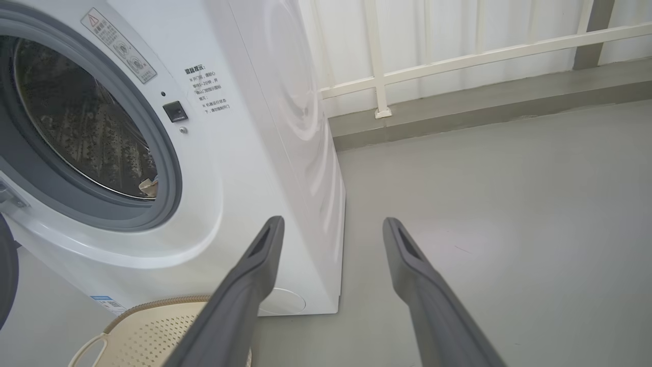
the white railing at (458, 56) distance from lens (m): 0.915
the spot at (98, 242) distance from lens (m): 0.428
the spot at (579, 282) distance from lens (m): 0.404
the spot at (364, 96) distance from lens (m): 1.018
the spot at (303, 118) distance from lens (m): 0.422
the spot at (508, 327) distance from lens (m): 0.385
